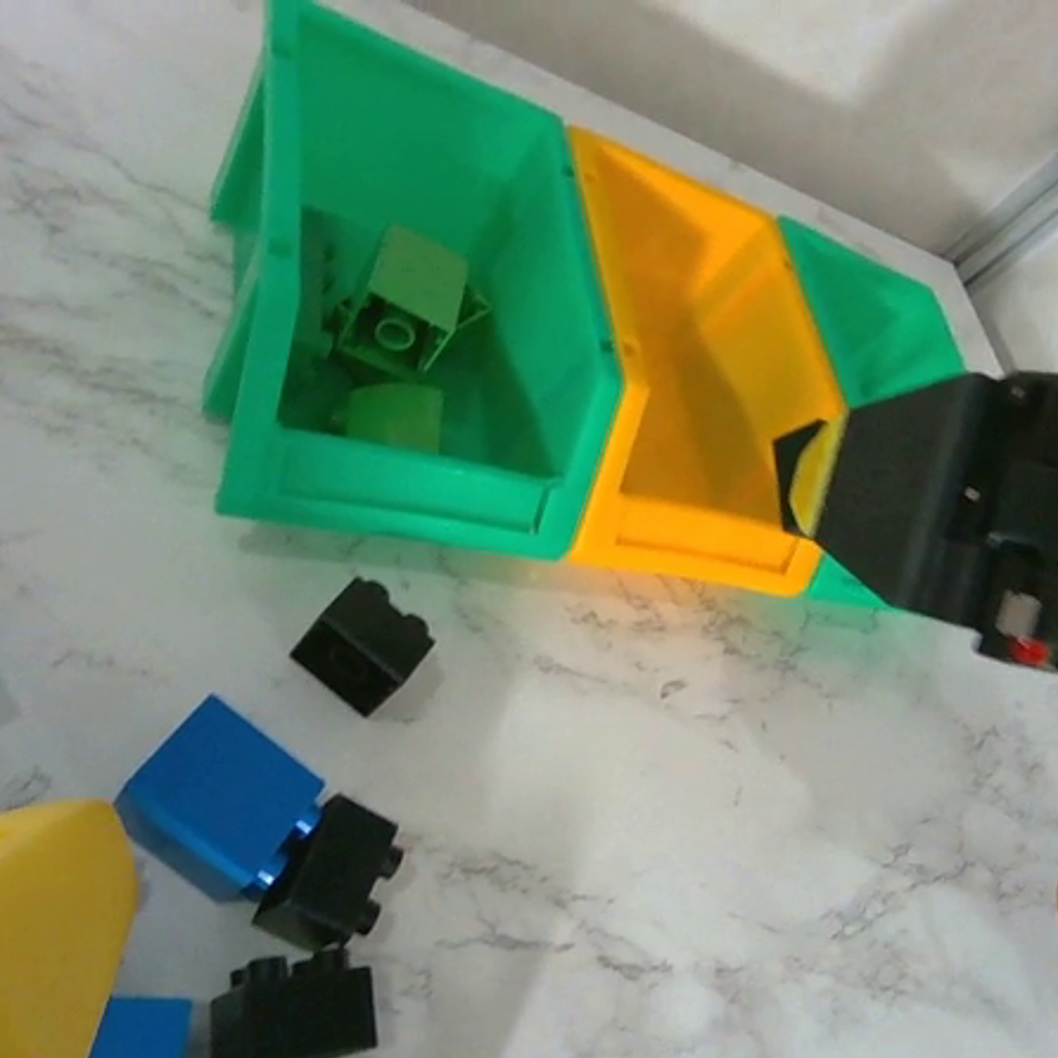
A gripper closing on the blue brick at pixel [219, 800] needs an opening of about 4.0 cm.
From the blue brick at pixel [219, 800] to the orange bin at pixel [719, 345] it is 31.8 cm.
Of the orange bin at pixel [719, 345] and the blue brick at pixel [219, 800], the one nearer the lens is the blue brick.
